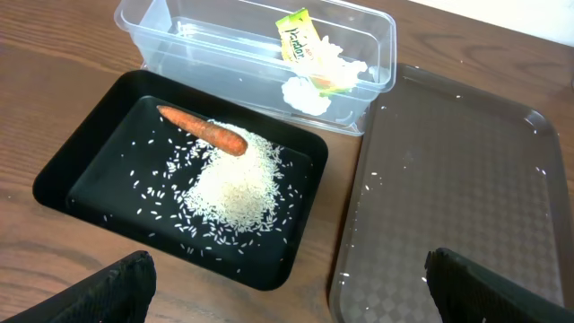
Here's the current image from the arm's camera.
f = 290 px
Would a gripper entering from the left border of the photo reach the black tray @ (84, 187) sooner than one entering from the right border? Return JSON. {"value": "yes"}
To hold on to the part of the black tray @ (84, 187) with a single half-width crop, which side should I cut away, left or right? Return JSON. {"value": "right"}
